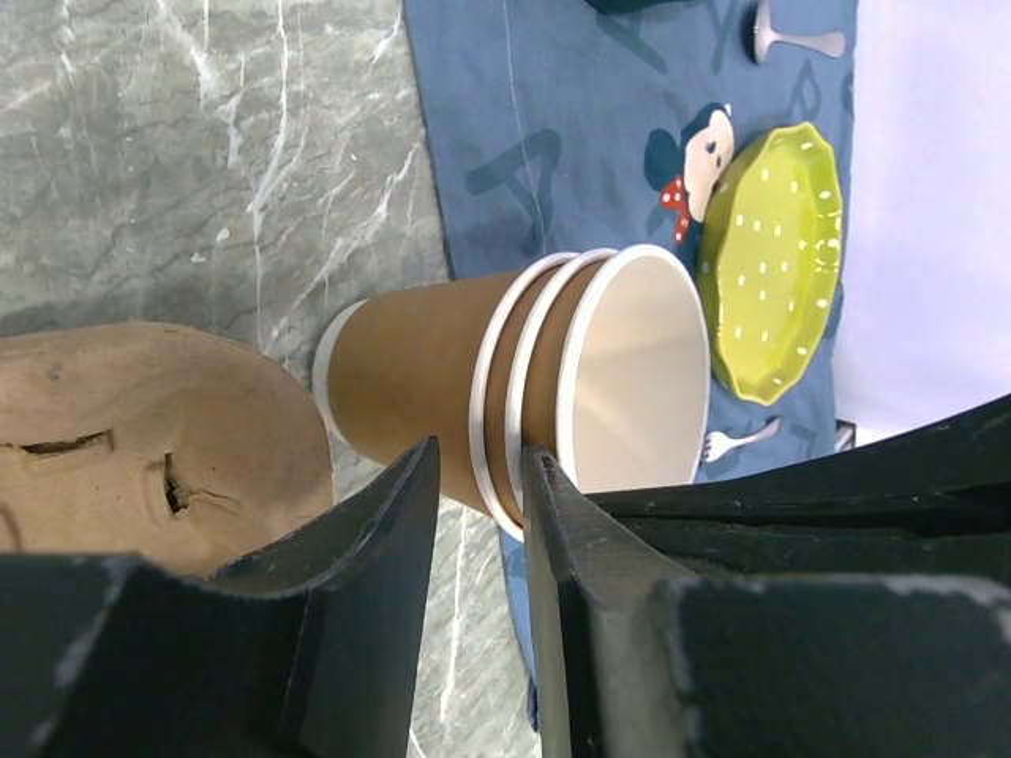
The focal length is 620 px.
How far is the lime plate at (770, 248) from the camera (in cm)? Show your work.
Actual span ≈ 18.5 cm
Edges: (754, 400), (784, 129)
Span in pixels = √((784 − 754)² + (400 − 129)²) = 273 px
Distance from the camera = focal length × actual span ÷ span in pixels = 620 × 18.5 ÷ 273 = 42.0 cm
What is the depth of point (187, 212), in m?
0.193
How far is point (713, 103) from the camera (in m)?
0.362
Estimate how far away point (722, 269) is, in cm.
38.5
